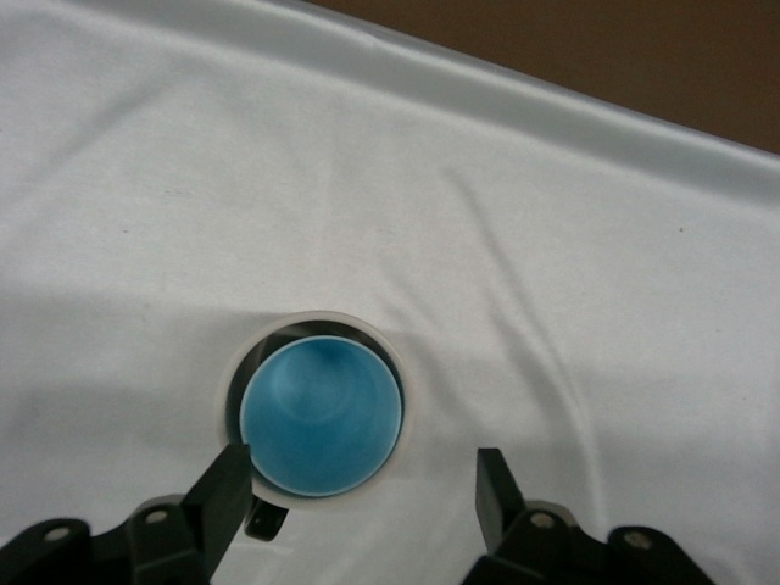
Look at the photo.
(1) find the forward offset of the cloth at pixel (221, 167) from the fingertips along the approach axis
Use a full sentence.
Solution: The forward offset of the cloth at pixel (221, 167) from the gripper's fingertips along the approach axis is 142 millimetres.
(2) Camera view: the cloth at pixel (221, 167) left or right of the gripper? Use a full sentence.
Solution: With the gripper as reference, the cloth at pixel (221, 167) sits to the left.
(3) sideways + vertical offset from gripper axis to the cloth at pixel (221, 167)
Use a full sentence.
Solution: The alignment correction needed for the cloth at pixel (221, 167) in the gripper frame is 98 millimetres to the left and 132 millimetres up.
